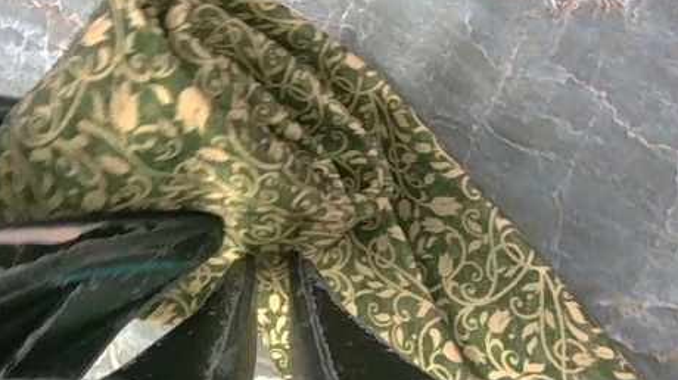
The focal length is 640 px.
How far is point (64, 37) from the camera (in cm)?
22.6
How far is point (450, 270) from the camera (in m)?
0.149
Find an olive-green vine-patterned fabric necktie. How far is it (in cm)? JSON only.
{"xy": [205, 108], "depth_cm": 10.2}
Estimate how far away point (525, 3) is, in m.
0.147
